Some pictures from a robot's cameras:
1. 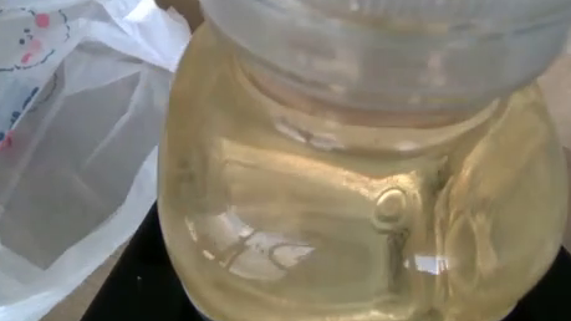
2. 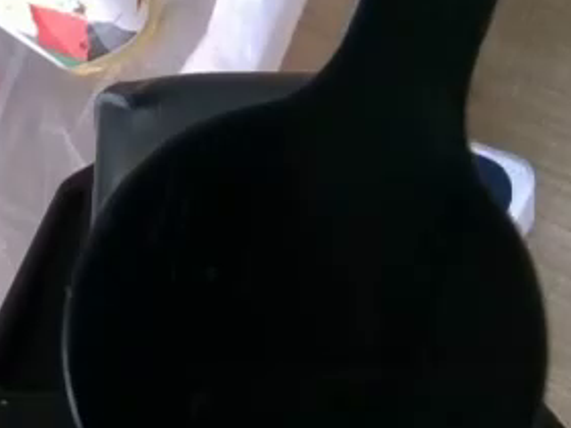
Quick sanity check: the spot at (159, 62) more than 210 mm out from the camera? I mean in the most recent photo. yep
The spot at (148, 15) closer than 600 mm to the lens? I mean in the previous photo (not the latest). yep
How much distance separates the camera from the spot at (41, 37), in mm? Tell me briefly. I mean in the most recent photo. Somewhere near 294 mm.
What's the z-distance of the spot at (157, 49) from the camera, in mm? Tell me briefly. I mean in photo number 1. About 428 mm from the camera.
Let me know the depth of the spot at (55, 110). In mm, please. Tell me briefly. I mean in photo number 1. About 394 mm.
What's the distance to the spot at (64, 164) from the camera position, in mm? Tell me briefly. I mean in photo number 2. Maybe 335 mm.
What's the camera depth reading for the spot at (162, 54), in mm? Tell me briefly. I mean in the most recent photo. Depth: 330 mm.
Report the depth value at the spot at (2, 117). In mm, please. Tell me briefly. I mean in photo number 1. Roughly 373 mm.
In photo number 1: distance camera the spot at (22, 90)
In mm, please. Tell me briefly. It's roughly 381 mm from the lens.
